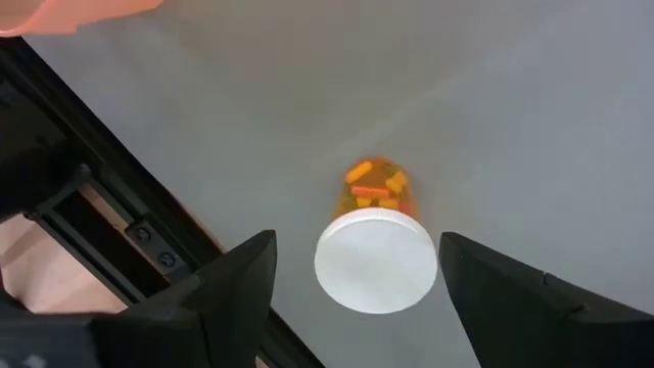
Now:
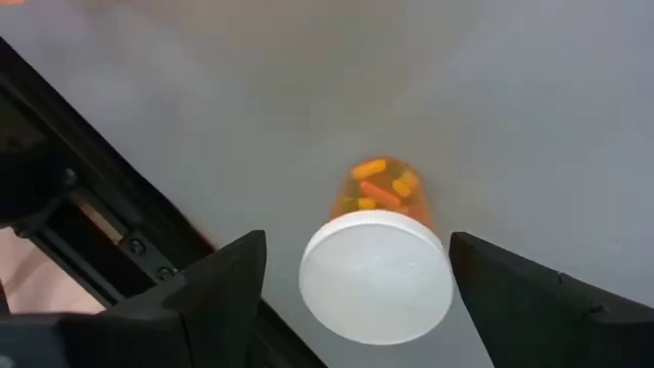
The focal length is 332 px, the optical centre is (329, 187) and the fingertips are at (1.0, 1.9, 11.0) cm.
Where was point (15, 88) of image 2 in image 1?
[46, 98]
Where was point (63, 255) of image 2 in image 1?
[68, 237]
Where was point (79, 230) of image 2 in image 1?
[83, 215]
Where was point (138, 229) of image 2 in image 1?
[145, 219]
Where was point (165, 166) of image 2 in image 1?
[172, 166]
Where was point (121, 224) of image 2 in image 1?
[128, 214]
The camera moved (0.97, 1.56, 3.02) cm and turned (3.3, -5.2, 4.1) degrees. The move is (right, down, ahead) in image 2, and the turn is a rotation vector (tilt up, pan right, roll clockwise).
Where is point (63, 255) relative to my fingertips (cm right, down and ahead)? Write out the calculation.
Same point in image 1: (68, 237)
Lens distortion: small
Corrected for the turn = (68, 237) rotated by (-3.3, 5.2, -4.1) degrees = (116, 270)
Shift in x = 116 - 63 = 53 px
Pixels from centre = 116 - 329 = -213 px
Depth = (focal length * move right - pixels from centre * move ahead) / shift = (332 * 0.97 - (-213) * 3.02) / 53 = (322.04 - (-643.26)) / 53 = 965.3 / 53 = 18.2 cm
Right of the camera: about -14.8 cm
Down from the camera: about 3.8 cm
From the fingertips = (right, down, depth) - fingertips = (-14.8, 3.8, 18.2) - (1.0, 1.9, 11.0) = (-15.8, 1.9, 7.2) cm
Between the fingers? no
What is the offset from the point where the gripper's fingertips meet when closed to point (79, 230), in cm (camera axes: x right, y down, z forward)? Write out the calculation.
Same point in image 1: (83, 215)
Lens distortion: small
Corrected for the turn = (83, 215) rotated by (-3.3, 5.2, -4.1) degrees = (128, 248)
Shift in x = 128 - 79 = 49 px
Pixels from centre = 128 - 329 = -201 px
Depth = (focal length * move right - pixels from centre * move ahead) / shift = (332 * 0.97 - (-201) * 3.02) / 49 = (322.04 - (-607.02)) / 49 = 929.06 / 49 = 19.0 cm
Right of the camera: about -14.5 cm
Down from the camera: about 2.5 cm
From the fingertips = (right, down, depth) - fingertips = (-14.5, 2.5, 19.0) - (1.0, 1.9, 11.0) = (-15.5, 0.6, 8.0) cm
Between the fingers? no
